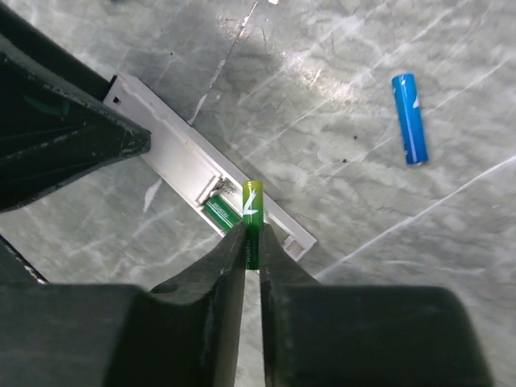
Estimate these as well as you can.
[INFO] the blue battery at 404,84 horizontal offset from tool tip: Right by 7.1 centimetres.
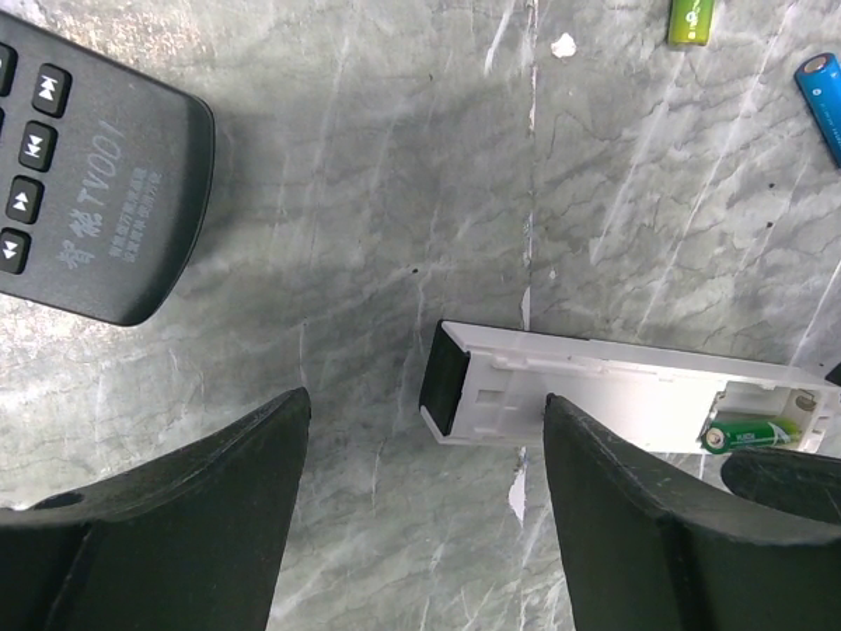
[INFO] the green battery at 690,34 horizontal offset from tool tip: Right by 6.9 centimetres.
